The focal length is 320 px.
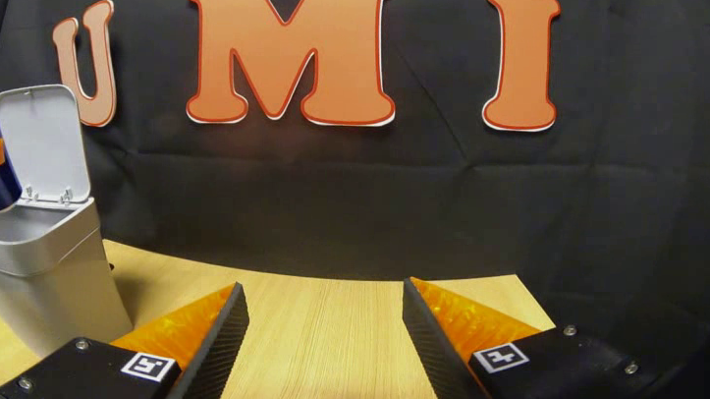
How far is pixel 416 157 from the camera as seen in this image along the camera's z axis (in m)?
0.490

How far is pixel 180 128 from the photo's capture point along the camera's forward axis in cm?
48.0

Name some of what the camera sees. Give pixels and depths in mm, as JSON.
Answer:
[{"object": "wooden desktop", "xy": [311, 378], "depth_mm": 384}]

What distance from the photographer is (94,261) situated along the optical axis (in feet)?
1.010

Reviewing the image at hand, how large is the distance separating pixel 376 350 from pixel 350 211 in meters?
0.273

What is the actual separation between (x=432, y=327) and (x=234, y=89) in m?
0.474

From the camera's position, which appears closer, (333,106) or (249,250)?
(333,106)

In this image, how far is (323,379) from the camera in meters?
0.385

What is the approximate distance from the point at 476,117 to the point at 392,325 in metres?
0.414

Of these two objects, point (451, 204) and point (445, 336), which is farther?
point (451, 204)

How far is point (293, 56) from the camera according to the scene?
416 mm

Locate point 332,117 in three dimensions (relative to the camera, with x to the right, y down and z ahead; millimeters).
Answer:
(-33, -141, 459)

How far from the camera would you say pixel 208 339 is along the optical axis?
97 mm

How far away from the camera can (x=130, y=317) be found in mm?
424

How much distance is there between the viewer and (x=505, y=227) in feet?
1.817

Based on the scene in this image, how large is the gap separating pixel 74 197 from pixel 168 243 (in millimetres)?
317

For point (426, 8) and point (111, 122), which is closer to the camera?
point (426, 8)

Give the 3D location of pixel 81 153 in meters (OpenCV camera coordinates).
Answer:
(-0.374, -0.054, 0.306)
